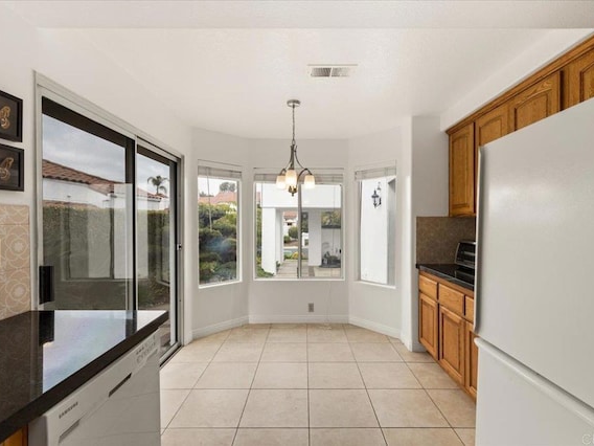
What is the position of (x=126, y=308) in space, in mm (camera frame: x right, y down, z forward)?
(-1300, 649, 2557)

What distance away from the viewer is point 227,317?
421cm

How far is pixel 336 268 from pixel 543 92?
2967mm

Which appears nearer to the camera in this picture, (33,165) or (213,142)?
(33,165)

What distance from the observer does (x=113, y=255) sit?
8.00 feet

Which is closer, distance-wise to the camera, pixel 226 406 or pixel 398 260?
pixel 226 406

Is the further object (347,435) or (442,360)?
(442,360)

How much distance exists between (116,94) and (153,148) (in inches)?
28.7

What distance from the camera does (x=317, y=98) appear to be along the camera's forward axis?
299 cm

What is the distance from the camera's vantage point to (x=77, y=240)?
2081 mm

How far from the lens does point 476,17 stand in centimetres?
151

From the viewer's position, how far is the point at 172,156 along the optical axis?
11.5 feet

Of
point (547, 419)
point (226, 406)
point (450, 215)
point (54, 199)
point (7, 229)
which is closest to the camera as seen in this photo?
point (547, 419)

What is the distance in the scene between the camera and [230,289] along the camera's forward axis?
166 inches

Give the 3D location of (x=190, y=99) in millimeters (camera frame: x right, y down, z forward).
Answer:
(-950, -1100, 3009)

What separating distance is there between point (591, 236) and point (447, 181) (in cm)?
277

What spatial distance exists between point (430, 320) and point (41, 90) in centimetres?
334

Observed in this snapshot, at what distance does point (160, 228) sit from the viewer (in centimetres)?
330

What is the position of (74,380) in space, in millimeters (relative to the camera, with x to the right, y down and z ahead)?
(-597, 423, 904)

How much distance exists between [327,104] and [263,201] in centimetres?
175

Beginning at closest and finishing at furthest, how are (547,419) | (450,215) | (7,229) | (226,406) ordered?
1. (547,419)
2. (7,229)
3. (226,406)
4. (450,215)

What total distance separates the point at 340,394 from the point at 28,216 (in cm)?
236

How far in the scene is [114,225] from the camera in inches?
96.3
